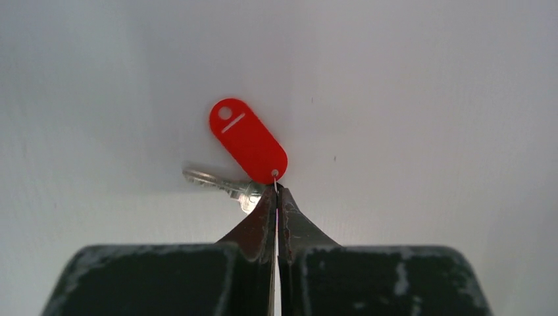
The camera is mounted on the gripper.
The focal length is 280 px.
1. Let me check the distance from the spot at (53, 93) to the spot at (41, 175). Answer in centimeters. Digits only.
3.8
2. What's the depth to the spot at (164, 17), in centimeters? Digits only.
12.2
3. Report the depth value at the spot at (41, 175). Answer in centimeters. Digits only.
12.8
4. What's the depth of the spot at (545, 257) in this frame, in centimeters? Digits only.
23.2
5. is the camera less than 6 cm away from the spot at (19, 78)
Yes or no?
no
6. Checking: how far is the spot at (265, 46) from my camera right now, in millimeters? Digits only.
135
